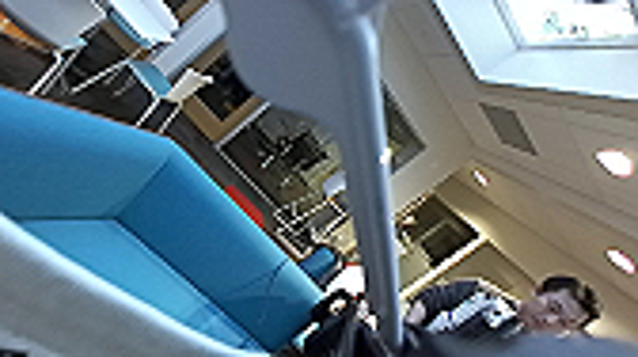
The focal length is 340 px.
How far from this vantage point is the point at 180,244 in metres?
1.381

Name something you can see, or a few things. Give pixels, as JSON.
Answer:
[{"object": "white cloth", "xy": [85, 313]}, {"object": "person", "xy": [514, 309]}]

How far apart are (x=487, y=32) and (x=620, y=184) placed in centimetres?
226.8

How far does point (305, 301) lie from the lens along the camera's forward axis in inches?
59.14

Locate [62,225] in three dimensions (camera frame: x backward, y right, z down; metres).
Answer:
(-1.108, -0.824, 0.124)

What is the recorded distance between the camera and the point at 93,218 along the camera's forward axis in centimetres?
124.3

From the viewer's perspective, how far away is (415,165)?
5032 millimetres

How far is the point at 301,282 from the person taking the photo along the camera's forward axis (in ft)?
4.954

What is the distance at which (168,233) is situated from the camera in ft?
4.486

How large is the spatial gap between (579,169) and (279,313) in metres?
2.931

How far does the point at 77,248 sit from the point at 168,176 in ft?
1.282

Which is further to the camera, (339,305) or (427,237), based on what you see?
(427,237)

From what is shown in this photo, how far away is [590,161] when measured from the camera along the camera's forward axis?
2745 millimetres

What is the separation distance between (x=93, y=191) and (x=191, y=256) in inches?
17.29

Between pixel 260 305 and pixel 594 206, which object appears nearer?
pixel 260 305

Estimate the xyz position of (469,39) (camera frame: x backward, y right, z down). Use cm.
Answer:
(-393.8, 179.0, -171.9)

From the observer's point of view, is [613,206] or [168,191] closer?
[168,191]

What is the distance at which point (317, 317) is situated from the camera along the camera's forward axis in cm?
145.8
